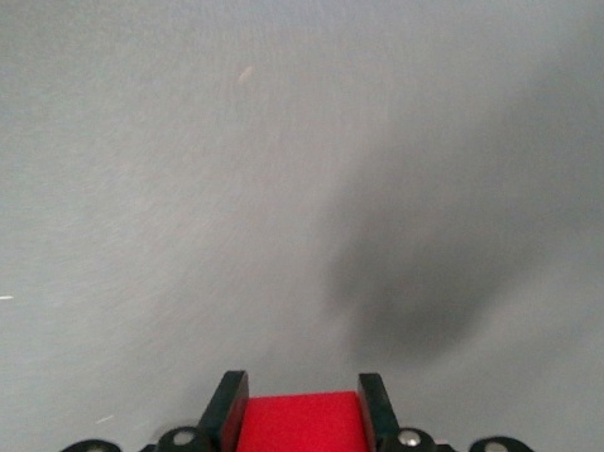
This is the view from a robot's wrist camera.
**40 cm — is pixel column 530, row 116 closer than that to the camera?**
yes

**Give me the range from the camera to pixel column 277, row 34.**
about 18.0 cm

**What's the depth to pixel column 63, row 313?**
about 21.3 cm

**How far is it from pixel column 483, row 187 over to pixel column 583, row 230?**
about 4.5 cm

